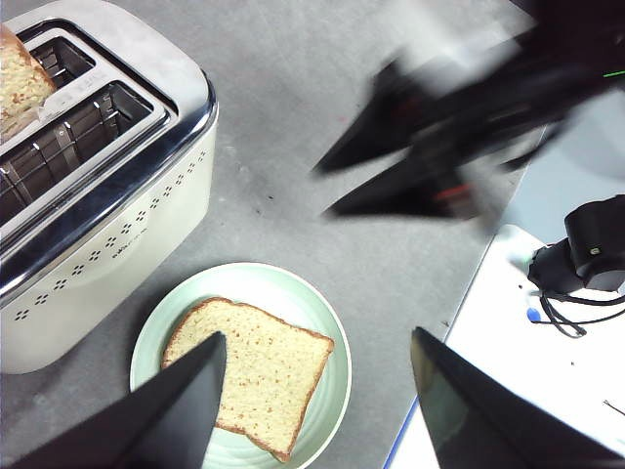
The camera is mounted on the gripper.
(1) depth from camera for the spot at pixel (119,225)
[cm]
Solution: roughly 29.5 centimetres
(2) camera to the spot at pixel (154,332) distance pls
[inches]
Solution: roughly 16.2 inches
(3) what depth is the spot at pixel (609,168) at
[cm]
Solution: roughly 70.9 centimetres
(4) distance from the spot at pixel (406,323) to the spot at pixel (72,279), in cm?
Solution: roughly 34.1 centimetres
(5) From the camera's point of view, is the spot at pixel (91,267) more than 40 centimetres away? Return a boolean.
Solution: false
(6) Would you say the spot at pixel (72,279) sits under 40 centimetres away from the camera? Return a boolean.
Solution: true
